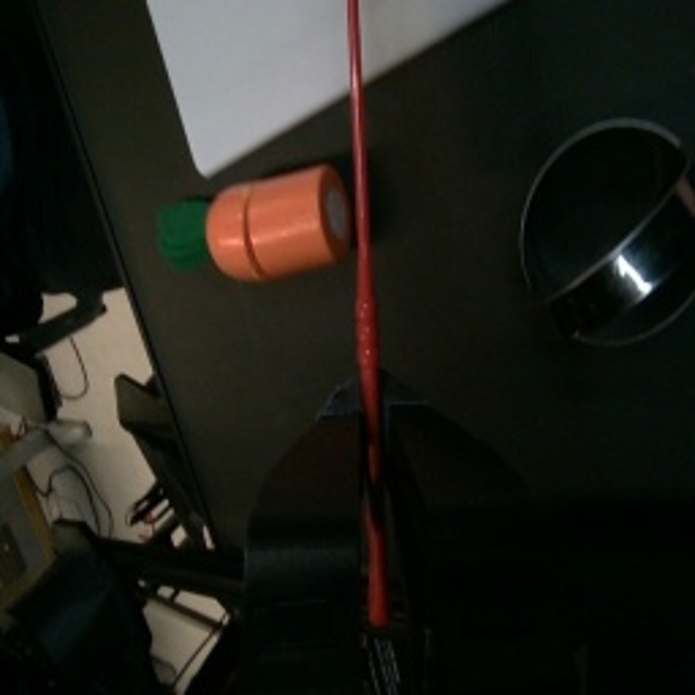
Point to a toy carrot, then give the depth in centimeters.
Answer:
(275,226), 19.3 centimeters

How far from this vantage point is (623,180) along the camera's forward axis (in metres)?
0.149

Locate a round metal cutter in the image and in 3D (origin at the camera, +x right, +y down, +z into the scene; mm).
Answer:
(612, 232), at (98, -33, 158)

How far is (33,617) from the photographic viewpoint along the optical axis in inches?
15.08

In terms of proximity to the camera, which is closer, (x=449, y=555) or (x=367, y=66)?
(x=449, y=555)

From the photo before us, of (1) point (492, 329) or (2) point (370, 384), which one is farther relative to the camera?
(1) point (492, 329)

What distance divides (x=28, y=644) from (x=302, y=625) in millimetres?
455

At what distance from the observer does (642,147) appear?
132 mm

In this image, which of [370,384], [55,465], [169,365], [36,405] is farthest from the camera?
[55,465]

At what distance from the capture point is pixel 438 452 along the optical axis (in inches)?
3.57

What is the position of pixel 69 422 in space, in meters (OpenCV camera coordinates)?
(-1.126, 0.221, 1.685)

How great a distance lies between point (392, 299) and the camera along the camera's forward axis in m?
0.214

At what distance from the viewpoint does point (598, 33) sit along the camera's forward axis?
145mm

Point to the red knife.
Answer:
[359, 302]

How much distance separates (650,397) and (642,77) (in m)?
0.091

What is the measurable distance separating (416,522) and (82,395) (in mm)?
1828

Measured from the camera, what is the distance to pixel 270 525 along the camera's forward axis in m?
0.073

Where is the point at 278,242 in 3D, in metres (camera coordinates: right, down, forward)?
(-0.033, -0.036, 0.195)

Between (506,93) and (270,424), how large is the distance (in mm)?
200

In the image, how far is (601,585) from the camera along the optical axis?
7.96 inches
